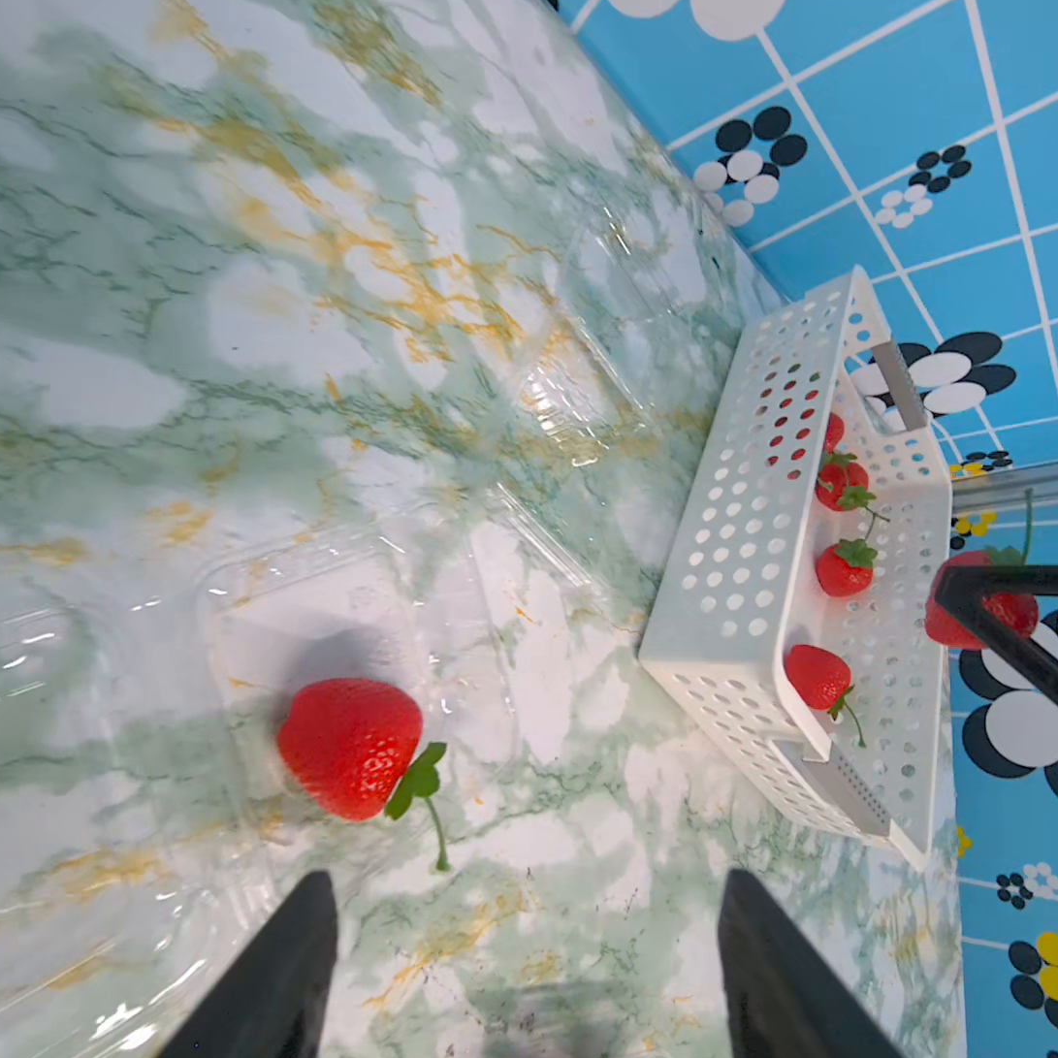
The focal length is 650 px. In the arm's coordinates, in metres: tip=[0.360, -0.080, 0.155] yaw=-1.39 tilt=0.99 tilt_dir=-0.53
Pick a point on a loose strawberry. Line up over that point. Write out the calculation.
Loose strawberry: pixel (351, 747)
Going straight down, the gripper lands at: (181, 800)
Gap right in the image: about 0.037 m
Gap up in the image: about 0.014 m
Image right, in the arm's axes = (cos(yaw), sin(yaw)) = (cos(-1.39), sin(-1.39)) = (0.180, -0.984)
Image up, in the arm's axes = (-sin(yaw), cos(yaw)) = (0.984, 0.180)
Move = gap right * image right + gap up * image up = 0.037 * (0.180, -0.984) + 0.014 * (0.984, 0.180) = (0.020, -0.034) m
Target = tip + move = (0.360, -0.080) + (0.020, -0.034) = (0.380, -0.114) m
Distance to move = sqrt(0.020^2 + (-0.034)^2) = 0.039 m
Lined up before the move (within 0.02 m)? 0.039 >= 0.02, so no
